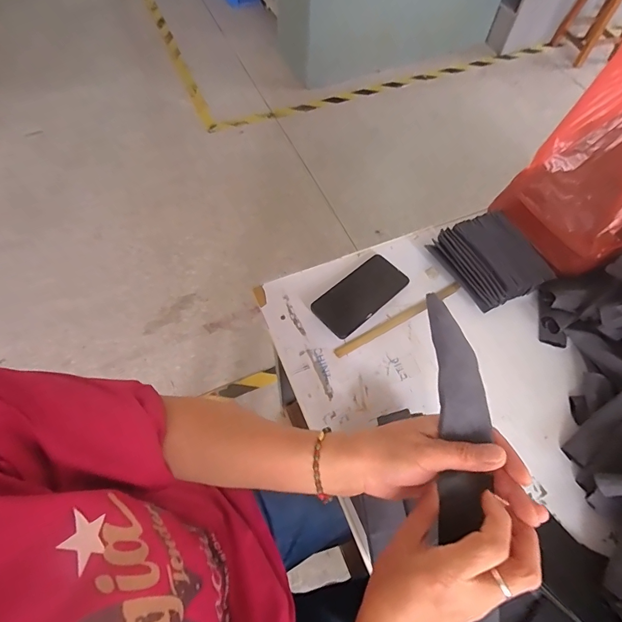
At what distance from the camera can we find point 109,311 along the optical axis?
4.869ft

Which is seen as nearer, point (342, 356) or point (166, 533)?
point (166, 533)

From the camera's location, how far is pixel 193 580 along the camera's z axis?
0.292m

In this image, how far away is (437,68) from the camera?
2.426m

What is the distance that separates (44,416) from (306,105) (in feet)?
7.246

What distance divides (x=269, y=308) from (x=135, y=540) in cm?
40.7

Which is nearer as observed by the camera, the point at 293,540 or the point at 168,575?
the point at 168,575

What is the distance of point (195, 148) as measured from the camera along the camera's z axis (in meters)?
1.999

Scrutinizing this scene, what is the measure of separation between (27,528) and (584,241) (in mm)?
715

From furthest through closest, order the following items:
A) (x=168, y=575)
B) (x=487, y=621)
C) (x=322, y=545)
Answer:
(x=322, y=545) → (x=487, y=621) → (x=168, y=575)

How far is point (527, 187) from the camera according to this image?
642 mm

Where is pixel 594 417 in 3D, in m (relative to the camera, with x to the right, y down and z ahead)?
(0.388, 0.147, 0.535)

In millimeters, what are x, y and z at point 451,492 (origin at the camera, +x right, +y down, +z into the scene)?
(118, 153, 329)

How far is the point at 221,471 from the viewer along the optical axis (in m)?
0.380

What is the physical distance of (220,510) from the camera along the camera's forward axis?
45.6 centimetres

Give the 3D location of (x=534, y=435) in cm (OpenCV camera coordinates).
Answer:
(31.9, 17.8, 55.7)

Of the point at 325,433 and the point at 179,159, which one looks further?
the point at 179,159

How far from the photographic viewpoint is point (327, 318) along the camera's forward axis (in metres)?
0.614

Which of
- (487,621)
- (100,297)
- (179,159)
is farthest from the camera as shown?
(179,159)

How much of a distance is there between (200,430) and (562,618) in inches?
18.04

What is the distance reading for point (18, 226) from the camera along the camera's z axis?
1785 millimetres

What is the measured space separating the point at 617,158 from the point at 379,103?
1.774m

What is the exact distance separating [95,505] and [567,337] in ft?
2.177
